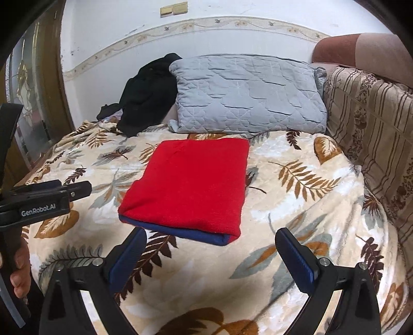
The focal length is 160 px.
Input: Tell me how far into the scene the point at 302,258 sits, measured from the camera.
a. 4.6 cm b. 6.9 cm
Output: b.
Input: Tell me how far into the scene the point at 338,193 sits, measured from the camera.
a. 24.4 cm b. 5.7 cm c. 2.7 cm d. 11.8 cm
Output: a.
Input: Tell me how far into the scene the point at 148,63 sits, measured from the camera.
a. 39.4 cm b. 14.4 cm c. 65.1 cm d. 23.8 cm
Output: c.
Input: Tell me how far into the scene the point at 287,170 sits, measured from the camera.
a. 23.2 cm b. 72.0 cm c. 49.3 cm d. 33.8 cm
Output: d.
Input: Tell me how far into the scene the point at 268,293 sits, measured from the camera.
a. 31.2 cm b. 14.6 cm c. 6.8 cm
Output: b.
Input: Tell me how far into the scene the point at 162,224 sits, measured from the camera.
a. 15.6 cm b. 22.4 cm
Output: b.
